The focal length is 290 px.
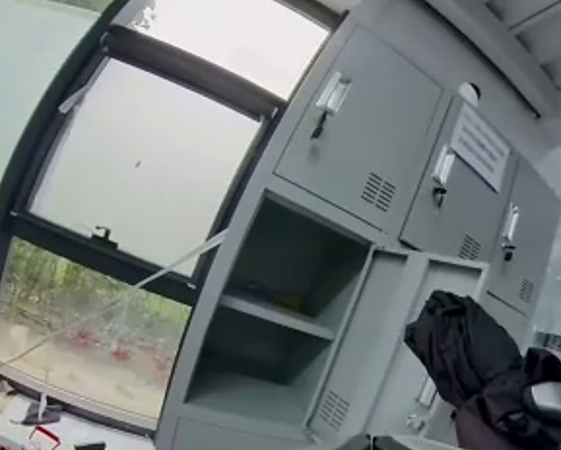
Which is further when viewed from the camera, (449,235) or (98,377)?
(98,377)

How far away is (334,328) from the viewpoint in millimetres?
619

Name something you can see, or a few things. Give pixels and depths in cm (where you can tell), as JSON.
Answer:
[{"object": "umbrella", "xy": [466, 355], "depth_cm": 18.1}, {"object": "open locker", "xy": [268, 322]}]

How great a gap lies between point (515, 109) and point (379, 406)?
174.6 centimetres

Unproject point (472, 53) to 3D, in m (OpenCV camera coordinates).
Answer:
(0.920, -0.968, 1.280)

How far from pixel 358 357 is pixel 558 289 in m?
0.942

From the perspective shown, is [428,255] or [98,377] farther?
[98,377]

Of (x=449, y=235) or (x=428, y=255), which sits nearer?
(x=428, y=255)

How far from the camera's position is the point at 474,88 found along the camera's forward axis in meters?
0.717

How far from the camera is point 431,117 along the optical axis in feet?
2.087

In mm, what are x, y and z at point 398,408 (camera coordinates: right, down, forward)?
(175, 285, 370)

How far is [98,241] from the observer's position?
114.6 centimetres

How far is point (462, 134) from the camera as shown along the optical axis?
2.100ft

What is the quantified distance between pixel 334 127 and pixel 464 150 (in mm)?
337

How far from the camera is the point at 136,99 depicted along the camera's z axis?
1.242 metres

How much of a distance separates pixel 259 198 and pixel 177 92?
979 mm

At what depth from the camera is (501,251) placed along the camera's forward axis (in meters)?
0.641

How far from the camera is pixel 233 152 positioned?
1290 mm
